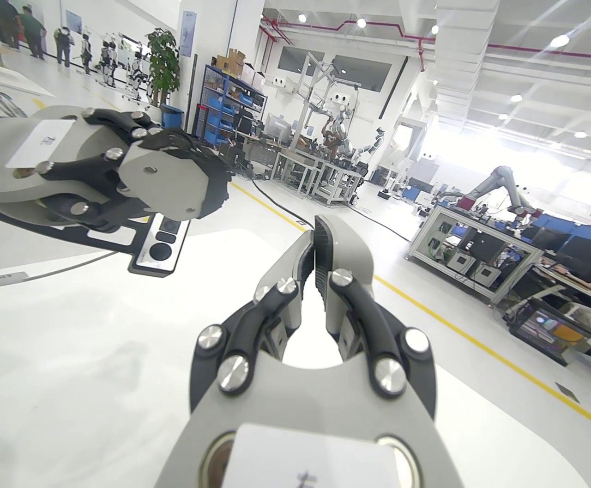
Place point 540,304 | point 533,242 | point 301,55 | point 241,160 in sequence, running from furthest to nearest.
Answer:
point 301,55
point 241,160
point 533,242
point 540,304

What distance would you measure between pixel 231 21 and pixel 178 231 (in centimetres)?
641.1

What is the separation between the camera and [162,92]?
466.8 centimetres

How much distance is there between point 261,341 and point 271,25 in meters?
8.962

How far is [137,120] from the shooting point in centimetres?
14.3

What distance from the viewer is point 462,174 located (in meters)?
5.741

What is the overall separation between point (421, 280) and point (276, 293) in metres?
3.085

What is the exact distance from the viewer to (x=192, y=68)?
14.424ft

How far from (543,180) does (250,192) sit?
22.799 feet

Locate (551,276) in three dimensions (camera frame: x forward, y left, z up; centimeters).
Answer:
(231.6, -269.0, -53.9)

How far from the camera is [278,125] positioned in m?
4.321

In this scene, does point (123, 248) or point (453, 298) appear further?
point (453, 298)

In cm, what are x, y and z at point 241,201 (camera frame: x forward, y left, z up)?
(283.3, 99.0, 36.5)

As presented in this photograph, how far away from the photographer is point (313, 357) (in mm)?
406

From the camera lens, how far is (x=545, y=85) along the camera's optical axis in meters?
4.462

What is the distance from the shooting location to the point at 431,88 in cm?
578.2

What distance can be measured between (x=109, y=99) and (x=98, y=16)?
1.855m

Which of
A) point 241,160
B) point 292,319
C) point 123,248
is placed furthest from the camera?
point 241,160

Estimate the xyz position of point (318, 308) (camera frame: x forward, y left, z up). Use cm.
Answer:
(53.8, -1.4, -20.9)

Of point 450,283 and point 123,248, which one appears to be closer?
point 123,248

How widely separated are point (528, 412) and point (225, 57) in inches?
274.63

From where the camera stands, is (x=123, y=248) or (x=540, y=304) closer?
(x=123, y=248)

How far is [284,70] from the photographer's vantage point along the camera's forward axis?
6508 mm
